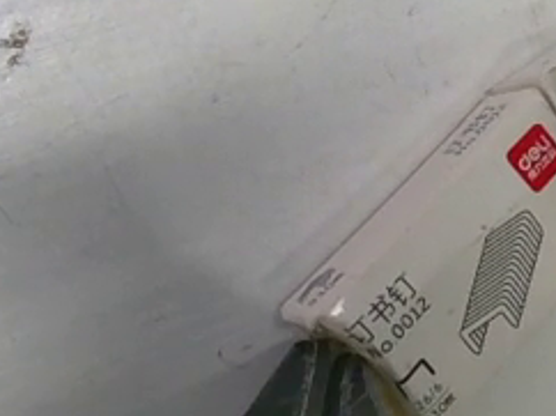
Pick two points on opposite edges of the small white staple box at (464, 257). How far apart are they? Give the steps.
Physical size ≈ 3.2 cm
Opposite edges: (396, 191), (535, 326)
Apparent size = √((535 - 396)² + (326 - 191)²) = 194 px
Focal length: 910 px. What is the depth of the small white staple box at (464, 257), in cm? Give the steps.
Distance from the camera = focal length × physical size / apparent size = 910 × 3.2 / 194 = 15.0 cm
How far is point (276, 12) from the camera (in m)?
0.142
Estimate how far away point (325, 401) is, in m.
0.116
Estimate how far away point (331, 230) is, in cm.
15.1
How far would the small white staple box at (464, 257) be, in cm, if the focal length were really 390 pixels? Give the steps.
Distance from the camera = focal length × physical size / apparent size = 390 × 3.2 / 194 = 6.4 cm
